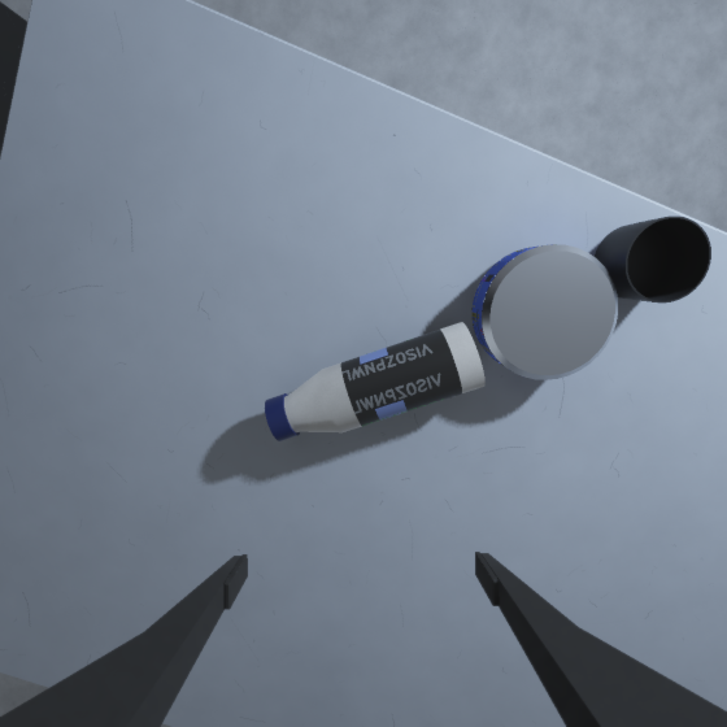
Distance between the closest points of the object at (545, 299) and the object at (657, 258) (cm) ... 0.4
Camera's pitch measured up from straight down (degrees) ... 12
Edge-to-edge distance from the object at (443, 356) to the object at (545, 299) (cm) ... 0.9
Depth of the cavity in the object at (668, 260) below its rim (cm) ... 3.5
